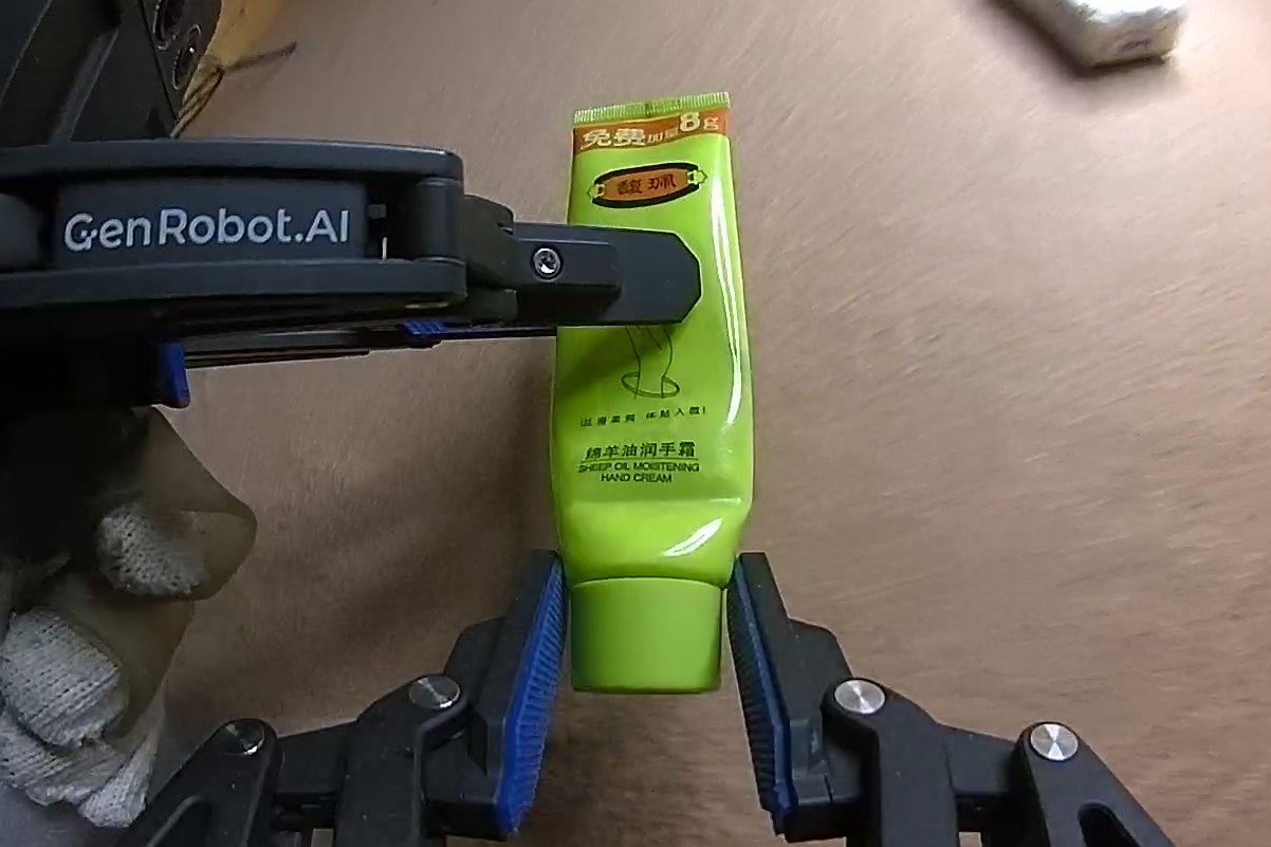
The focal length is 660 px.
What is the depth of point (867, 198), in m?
0.19
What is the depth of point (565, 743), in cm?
15.5
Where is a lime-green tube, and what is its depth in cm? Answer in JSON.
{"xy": [650, 406], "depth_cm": 12.6}
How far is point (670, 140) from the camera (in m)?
0.14
